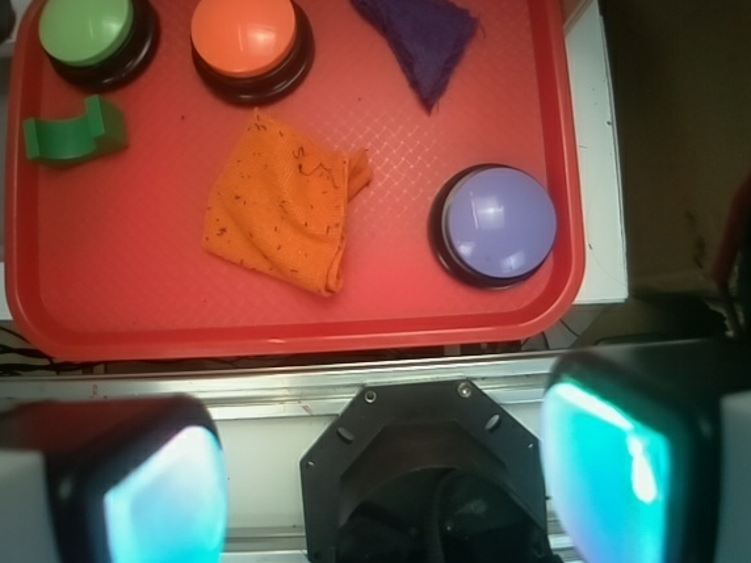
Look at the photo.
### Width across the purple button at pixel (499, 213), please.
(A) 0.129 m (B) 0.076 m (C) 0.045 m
B

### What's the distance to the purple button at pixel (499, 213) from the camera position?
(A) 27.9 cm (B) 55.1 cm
A

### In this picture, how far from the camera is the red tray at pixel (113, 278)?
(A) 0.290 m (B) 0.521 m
A

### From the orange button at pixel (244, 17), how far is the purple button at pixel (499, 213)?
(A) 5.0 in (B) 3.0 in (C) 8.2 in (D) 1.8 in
C

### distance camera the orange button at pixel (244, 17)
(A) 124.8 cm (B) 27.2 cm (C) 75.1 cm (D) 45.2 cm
B

